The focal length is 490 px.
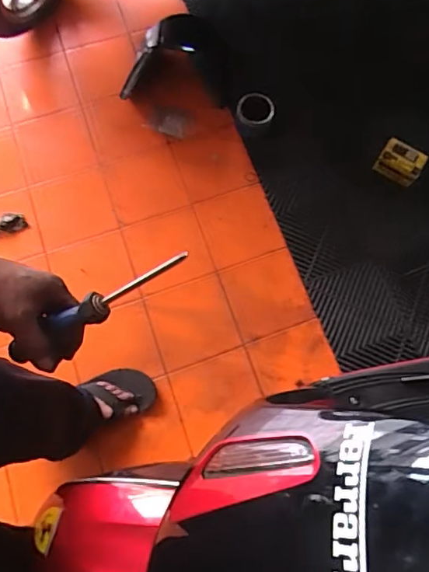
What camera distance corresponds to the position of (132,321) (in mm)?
1268

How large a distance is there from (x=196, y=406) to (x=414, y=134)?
1058mm

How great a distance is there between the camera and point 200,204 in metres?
1.34

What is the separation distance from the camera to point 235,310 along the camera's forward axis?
1275 mm

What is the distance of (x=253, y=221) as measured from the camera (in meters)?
1.32

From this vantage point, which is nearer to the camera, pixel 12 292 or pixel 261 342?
pixel 12 292

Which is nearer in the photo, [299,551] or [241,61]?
[299,551]

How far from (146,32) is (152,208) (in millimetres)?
674

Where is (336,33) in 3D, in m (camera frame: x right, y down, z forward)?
(0.254, -0.525, 0.955)

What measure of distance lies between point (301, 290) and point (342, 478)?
93.3cm

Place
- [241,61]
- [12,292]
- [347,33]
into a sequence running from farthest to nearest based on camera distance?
[241,61]
[347,33]
[12,292]

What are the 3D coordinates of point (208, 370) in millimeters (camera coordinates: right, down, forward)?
(-13, 208, 1241)

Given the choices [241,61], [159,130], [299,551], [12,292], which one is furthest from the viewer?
[159,130]

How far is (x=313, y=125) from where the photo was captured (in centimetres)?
137.7

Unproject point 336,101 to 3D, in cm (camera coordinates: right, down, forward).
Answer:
(35.1, -53.2, 134.6)

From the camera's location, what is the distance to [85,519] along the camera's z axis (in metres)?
0.69

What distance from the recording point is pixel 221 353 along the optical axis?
1246 mm

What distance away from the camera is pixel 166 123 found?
1417 mm

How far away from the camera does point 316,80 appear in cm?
125.9

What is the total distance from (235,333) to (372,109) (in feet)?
2.60

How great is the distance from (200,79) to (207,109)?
0.272 ft

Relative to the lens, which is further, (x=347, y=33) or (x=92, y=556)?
(x=347, y=33)

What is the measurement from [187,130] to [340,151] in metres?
0.47
